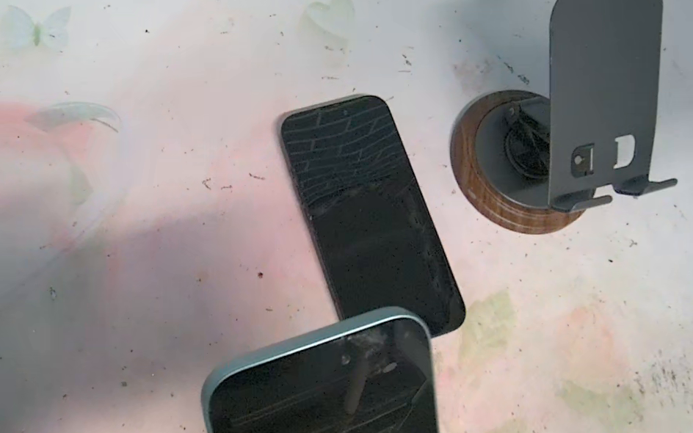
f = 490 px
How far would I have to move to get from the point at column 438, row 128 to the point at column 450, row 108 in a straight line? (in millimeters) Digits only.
17

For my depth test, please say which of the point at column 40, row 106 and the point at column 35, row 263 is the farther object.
point at column 40, row 106

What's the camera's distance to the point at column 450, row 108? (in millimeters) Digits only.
364

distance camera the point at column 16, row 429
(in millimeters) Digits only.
216

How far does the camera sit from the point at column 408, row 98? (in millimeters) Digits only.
360

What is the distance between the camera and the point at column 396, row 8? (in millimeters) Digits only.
389

